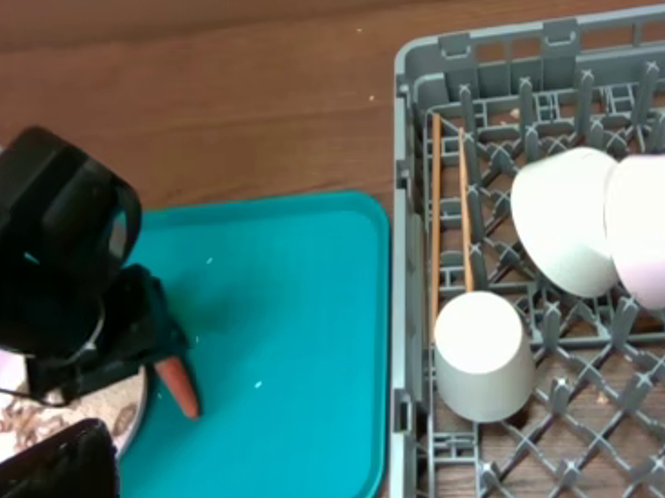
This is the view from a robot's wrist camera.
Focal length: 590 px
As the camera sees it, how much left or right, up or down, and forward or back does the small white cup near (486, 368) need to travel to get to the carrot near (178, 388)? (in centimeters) Left: 24.3 cm; down: 4.8 cm; forward: 13.8 cm.
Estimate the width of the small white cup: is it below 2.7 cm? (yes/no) No.
